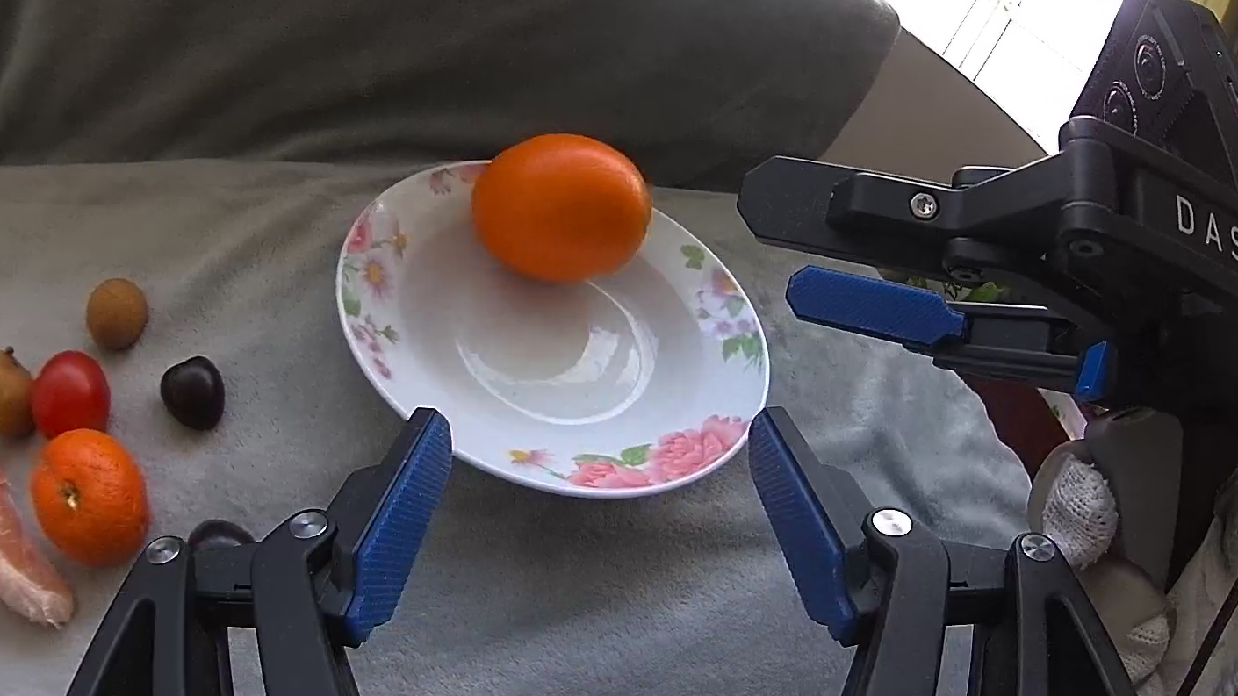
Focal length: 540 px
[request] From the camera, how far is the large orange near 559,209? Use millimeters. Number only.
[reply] 207
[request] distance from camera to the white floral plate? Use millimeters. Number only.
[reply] 229
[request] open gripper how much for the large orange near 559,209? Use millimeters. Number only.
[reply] 75
